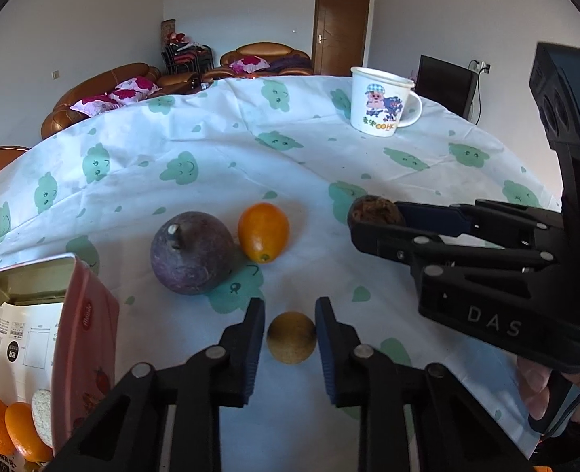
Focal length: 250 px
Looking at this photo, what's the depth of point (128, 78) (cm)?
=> 209.1 cm.
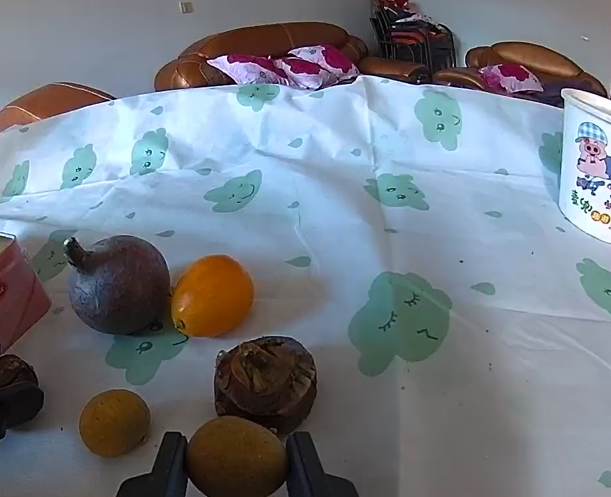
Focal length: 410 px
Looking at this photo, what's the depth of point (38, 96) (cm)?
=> 121.0 cm.
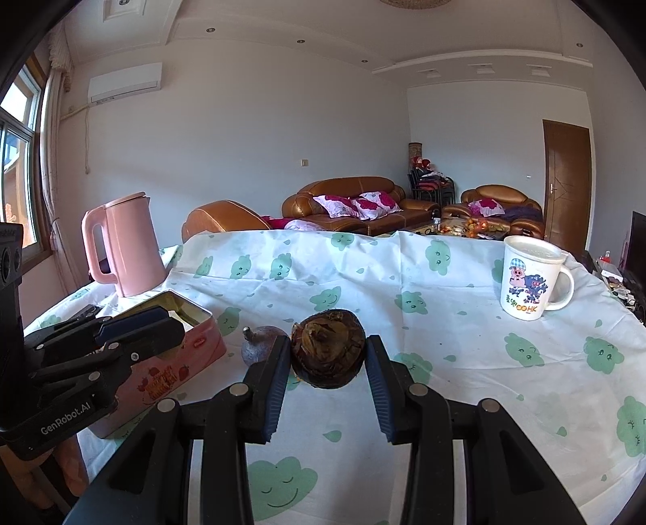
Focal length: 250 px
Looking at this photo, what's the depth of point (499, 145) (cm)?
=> 284.1 cm.
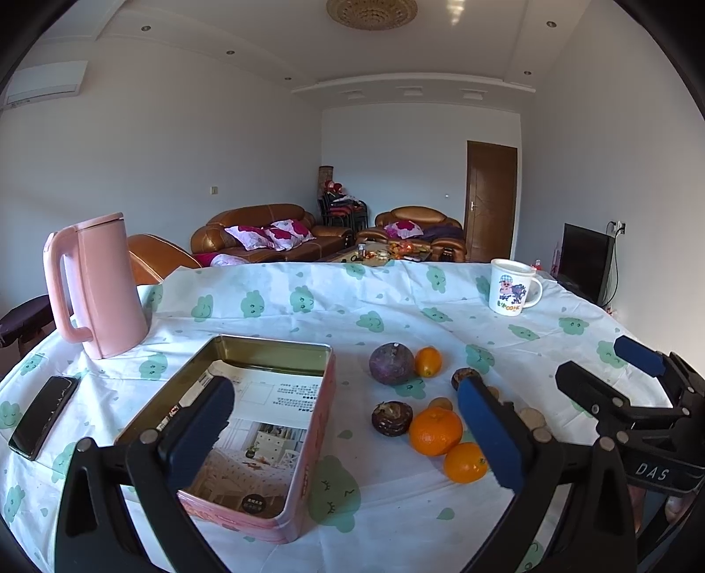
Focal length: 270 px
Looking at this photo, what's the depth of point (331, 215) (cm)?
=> 422.5 cm.
